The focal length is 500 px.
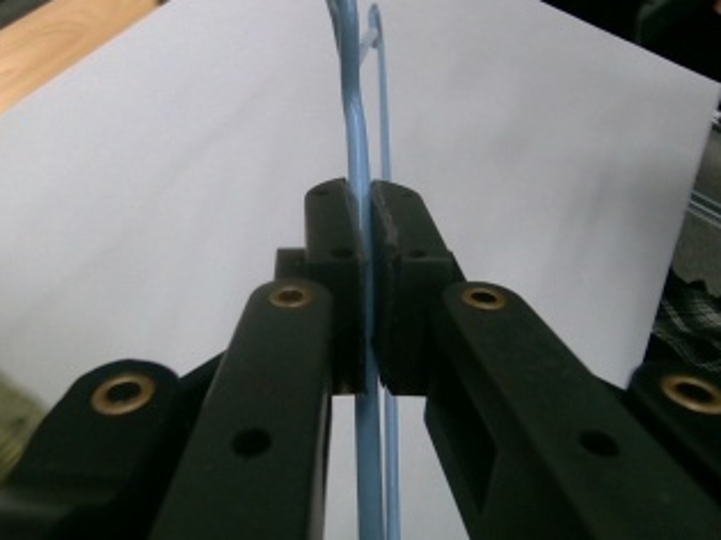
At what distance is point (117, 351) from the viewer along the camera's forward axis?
0.968 feet

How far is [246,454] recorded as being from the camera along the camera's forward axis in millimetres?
55

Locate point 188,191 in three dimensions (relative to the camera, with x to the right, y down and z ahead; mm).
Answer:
(-127, -58, 360)

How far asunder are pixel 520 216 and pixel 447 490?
22.2 cm

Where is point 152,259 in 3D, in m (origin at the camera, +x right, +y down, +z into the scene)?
(-0.142, -0.007, 0.328)

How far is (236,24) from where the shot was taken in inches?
18.04

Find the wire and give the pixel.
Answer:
[365, 225]

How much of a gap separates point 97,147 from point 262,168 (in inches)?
4.89

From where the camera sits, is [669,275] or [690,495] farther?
[669,275]

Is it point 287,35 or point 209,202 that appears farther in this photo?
point 287,35

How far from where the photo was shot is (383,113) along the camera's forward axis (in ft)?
1.415

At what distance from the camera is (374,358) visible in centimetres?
9.7

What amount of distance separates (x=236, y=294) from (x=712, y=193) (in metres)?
1.280

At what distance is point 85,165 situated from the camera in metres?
0.353

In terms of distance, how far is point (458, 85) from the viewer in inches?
18.63

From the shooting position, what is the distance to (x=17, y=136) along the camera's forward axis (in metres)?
0.352

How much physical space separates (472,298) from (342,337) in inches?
0.97

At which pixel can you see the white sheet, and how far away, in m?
(129,202), 0.346 m

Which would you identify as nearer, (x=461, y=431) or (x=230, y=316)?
(x=461, y=431)
